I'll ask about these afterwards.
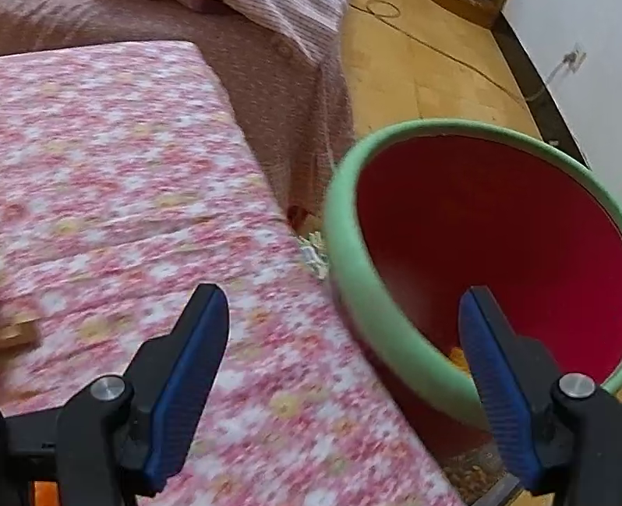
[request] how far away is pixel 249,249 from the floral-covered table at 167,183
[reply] Roughly 0.068 meters.
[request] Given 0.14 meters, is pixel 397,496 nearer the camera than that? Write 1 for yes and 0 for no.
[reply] 0
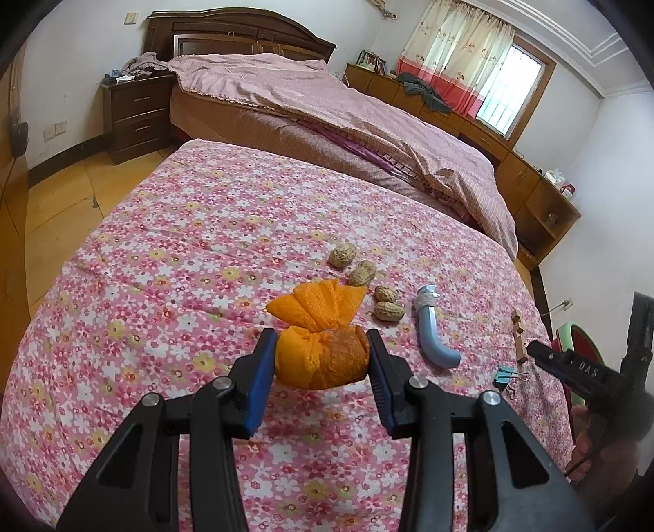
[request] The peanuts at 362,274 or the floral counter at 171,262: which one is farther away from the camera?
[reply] The peanuts is further away.
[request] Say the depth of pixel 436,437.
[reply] That's 0.051 meters.
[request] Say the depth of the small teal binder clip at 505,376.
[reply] The depth is 0.178 meters.
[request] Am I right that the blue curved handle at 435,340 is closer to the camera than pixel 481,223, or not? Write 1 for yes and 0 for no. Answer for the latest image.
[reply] 1
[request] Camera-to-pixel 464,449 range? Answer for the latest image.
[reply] Somewhere near 0.124 meters.
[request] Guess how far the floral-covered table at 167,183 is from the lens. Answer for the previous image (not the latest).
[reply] Estimated at 0.280 meters.
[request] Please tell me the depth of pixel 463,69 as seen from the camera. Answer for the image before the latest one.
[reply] It's 1.740 meters away.
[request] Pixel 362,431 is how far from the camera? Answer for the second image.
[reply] 0.125 meters from the camera.
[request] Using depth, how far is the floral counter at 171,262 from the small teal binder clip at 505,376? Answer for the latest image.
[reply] About 0.304 meters apart.
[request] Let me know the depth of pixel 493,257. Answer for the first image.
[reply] It's about 0.432 meters away.
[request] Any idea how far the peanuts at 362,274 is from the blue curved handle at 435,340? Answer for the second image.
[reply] roughly 0.077 meters
